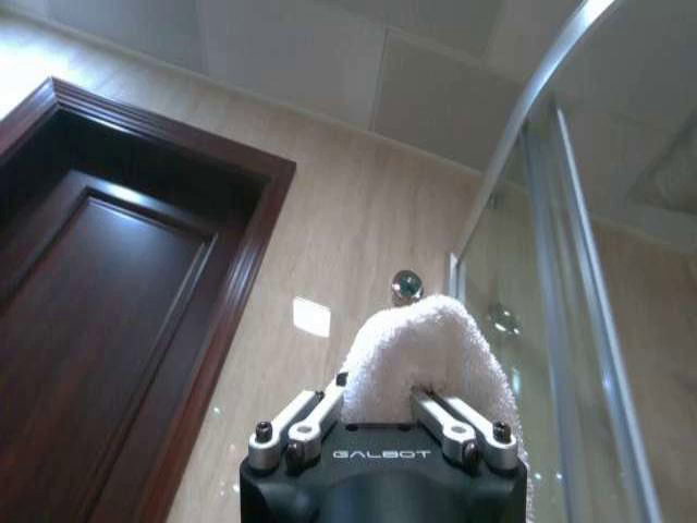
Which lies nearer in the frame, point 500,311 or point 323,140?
point 500,311

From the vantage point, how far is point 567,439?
0.416 metres

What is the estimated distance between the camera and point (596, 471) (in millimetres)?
380

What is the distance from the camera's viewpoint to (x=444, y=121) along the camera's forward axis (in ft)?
3.861

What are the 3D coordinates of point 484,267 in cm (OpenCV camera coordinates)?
(33.1, 0.1, 88.9)

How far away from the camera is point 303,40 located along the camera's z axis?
44.73 inches

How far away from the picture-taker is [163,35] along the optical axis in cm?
123.6

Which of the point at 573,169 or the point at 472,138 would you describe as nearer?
the point at 573,169

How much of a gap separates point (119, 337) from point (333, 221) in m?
0.619

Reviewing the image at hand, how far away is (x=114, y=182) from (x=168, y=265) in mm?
327

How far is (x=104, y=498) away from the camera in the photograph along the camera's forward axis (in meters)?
0.768

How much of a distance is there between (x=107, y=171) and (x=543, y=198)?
1.271m

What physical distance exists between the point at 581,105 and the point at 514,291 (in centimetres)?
57.5

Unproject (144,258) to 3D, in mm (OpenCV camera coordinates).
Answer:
(-608, -18, 1044)

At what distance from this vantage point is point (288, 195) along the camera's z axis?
3.595 ft

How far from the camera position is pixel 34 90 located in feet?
3.663

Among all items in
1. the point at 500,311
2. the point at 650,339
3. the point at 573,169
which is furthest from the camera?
the point at 650,339

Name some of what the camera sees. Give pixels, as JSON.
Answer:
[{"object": "towel", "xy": [419, 354]}]
